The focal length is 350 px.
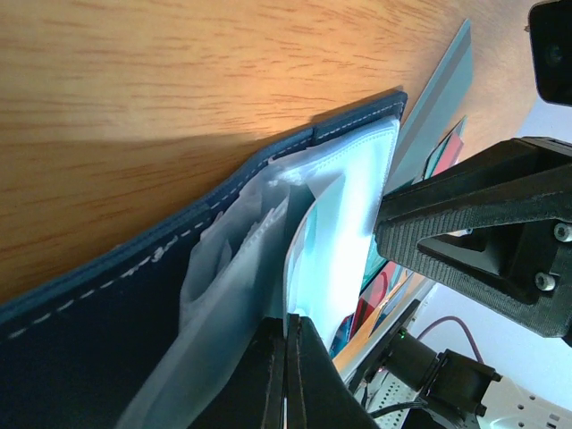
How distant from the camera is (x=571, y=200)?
0.12m

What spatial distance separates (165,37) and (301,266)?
0.246ft

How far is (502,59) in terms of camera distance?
0.23 meters

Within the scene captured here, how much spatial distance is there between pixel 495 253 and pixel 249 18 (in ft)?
0.50

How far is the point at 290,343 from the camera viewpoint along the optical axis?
7.6 centimetres

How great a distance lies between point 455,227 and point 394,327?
1.378 ft

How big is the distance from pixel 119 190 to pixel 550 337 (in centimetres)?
16.4

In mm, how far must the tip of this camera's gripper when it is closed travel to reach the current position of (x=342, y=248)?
51

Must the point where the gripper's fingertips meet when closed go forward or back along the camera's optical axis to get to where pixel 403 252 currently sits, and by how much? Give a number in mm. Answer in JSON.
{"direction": "forward", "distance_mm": 44}

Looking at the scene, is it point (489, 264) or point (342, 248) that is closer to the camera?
point (342, 248)

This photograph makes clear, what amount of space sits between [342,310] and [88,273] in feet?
0.43

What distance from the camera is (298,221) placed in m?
0.10

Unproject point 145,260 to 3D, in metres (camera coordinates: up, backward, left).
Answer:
(-0.010, -0.069, 0.027)

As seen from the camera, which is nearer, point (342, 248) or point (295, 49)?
point (295, 49)

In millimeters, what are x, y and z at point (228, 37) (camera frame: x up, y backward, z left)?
(32, -63, 10)

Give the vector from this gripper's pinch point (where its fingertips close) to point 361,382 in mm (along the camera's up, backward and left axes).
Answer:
(-184, -350, -100)

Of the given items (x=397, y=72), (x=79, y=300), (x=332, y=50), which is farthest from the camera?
(x=397, y=72)

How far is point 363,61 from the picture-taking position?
102 millimetres

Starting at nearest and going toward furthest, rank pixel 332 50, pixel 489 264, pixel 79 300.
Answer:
1. pixel 79 300
2. pixel 332 50
3. pixel 489 264

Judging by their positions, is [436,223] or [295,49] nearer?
[295,49]

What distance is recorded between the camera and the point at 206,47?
61 mm

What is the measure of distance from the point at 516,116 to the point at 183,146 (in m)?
0.51

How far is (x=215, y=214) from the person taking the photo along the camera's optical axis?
0.08 meters

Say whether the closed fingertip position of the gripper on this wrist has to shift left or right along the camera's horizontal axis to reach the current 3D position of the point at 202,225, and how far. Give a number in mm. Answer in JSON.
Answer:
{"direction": "left", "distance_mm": 19}

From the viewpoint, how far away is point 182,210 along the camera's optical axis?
75 millimetres

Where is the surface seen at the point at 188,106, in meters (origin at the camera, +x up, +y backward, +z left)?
(0.019, -0.064, 0.017)

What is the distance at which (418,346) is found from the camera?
0.49 meters
